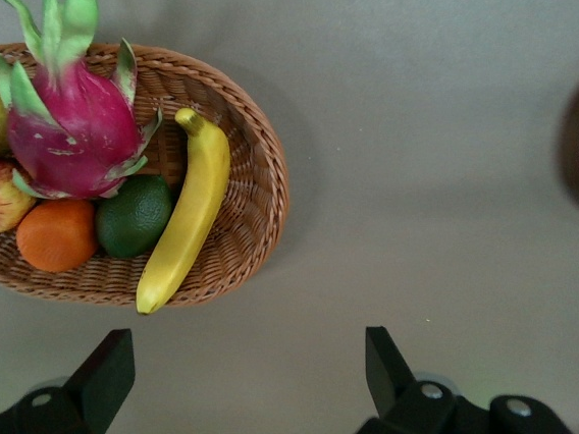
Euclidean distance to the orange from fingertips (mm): 264
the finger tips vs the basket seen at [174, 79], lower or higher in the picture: lower
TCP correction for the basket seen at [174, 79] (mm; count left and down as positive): [+75, -135]
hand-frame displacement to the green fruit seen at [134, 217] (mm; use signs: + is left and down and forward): [+117, -13, +200]
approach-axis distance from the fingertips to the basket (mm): 197
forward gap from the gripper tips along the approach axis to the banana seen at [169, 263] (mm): 198
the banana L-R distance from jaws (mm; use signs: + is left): +85
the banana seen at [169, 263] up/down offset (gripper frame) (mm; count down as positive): +30
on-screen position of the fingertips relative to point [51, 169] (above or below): below
